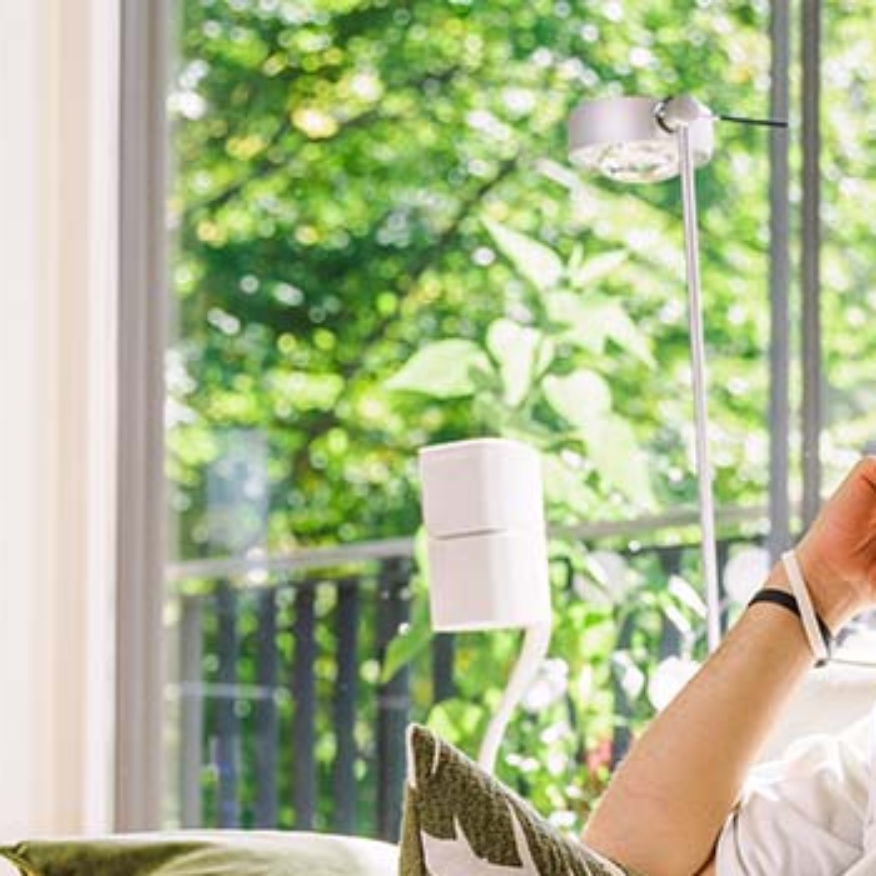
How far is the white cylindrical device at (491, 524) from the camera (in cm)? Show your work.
Endpoints: (477, 439), (492, 630)
Actual size: about 21.9 cm
Size in pixels = sqrt((492 - 477)^2 + (630 - 439)^2) = 192 px
Focal length: about 2700 px
Depth = focal length * actual size / size in pixels = 2700 * 21.9 / 192 = 308.0 cm
